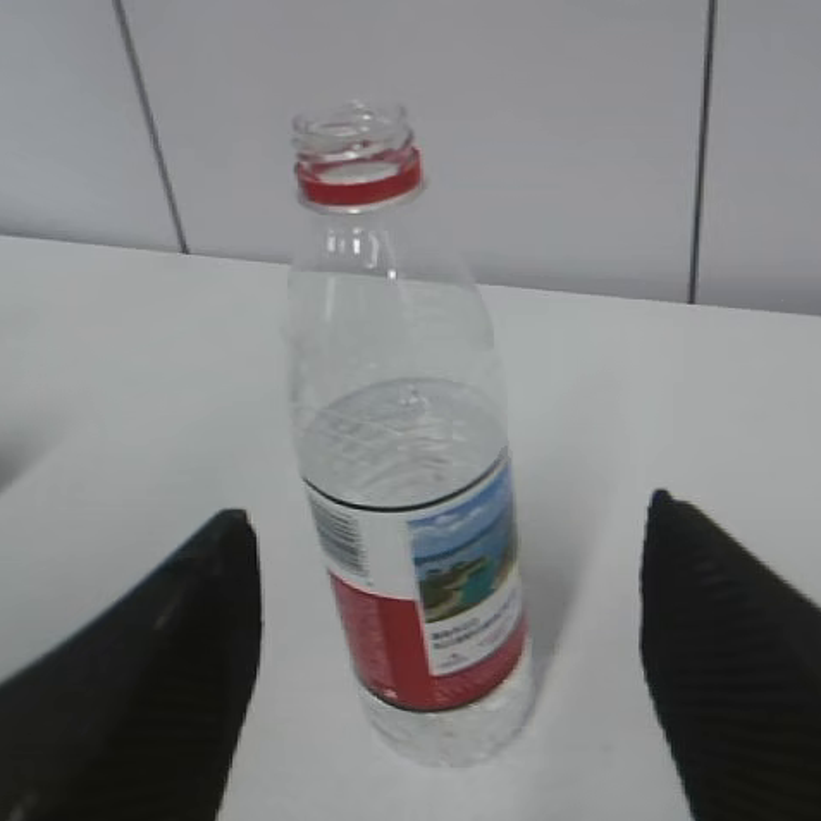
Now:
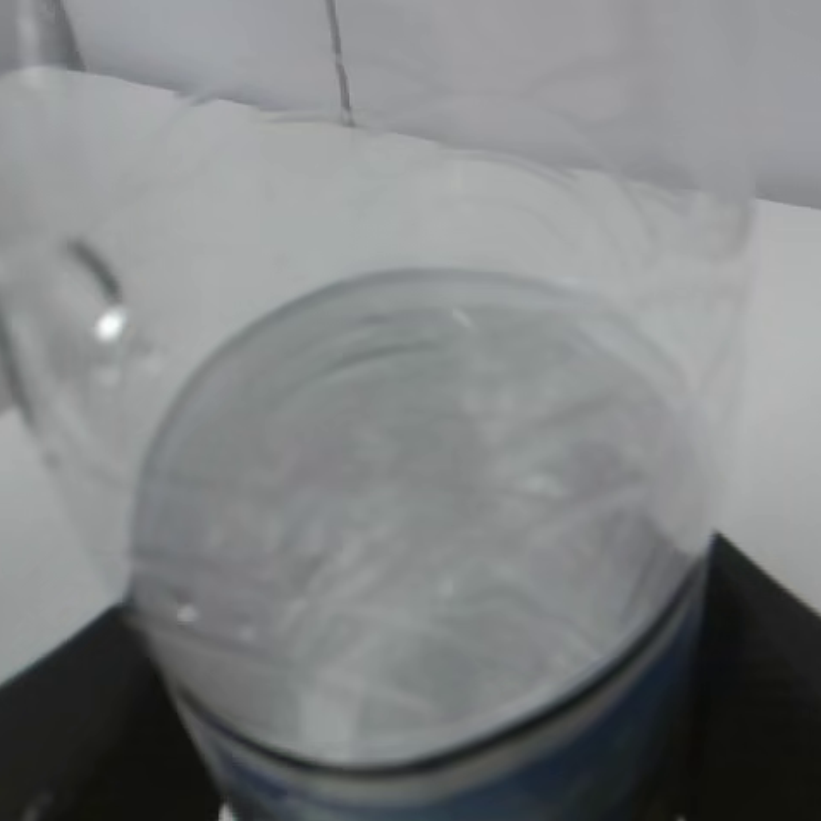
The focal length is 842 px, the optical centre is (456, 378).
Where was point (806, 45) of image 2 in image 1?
[518, 192]
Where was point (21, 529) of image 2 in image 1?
[72, 571]
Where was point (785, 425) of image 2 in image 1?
[542, 424]
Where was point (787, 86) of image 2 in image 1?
[511, 216]
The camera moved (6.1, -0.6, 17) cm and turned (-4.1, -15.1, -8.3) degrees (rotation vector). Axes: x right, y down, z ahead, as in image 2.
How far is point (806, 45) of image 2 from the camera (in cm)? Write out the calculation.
Match in image 1: (518, 192)
Lens distortion: small
Without the rotation = (518, 192) rotated by (4.1, 15.1, 8.3) degrees = (788, 143)
Parallax in y = 143 - 45 = 98 px
Pixels from centre = 143 - 378 = -235 px
Depth = (focal length × move down - pixels from centre × move ahead) / parallax = (842 × (-0.6) - (-235) × 17) / 98 = (-505.2 - (-3995)) / 98 = 3489.8 / 98 = 35.6 cm
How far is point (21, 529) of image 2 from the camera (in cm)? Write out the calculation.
Match in image 1: (72, 571)
Lens distortion: small
Without the rotation = (72, 571) rotated by (4.1, 15.1, 8.3) degrees = (302, 459)
Parallax in x = 302 - 21 = 281 px
Pixels from centre = 302 - 456 = -154 px
Depth = (focal length × move right - pixels from centre × move ahead) / parallax = (842 × 6.1 - (-154) × 17) / 281 = (5136.2 - (-2618)) / 281 = 7754.2 / 281 = 27.6 cm
